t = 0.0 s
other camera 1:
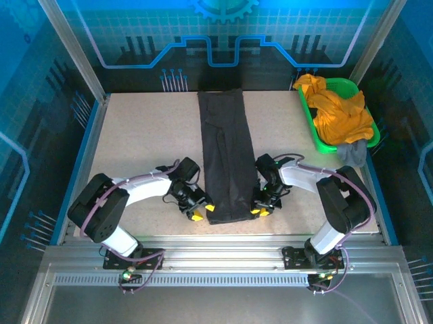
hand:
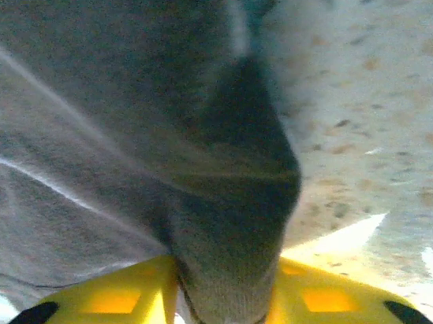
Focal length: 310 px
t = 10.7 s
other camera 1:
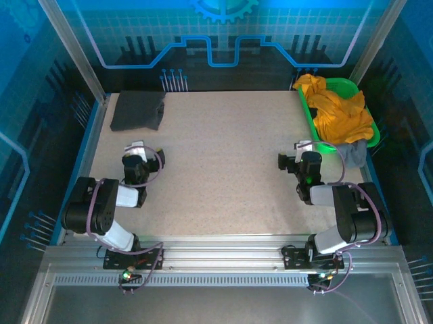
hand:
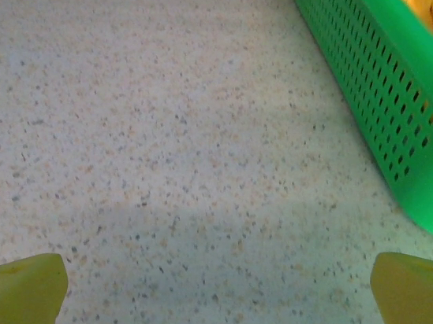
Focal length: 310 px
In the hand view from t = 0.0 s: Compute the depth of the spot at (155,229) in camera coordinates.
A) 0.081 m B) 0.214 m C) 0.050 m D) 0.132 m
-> A
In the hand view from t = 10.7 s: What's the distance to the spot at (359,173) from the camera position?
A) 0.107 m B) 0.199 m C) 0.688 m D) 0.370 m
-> B
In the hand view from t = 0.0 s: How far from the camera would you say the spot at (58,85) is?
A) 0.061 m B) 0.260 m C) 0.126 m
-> A
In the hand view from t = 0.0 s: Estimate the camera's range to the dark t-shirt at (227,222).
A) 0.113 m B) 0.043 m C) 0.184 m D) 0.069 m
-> D
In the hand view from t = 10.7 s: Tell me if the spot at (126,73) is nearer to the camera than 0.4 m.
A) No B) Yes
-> B
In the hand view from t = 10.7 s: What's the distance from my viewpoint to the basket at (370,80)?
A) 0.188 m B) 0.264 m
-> A
